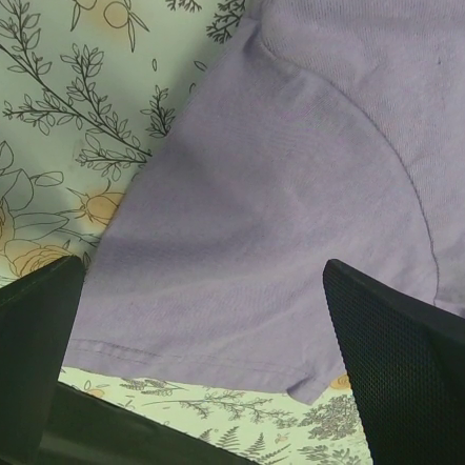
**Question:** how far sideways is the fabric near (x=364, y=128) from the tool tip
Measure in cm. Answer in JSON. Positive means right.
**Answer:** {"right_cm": 6.0}

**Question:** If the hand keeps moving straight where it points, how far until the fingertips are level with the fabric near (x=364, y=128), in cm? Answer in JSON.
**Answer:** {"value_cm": 3.9}

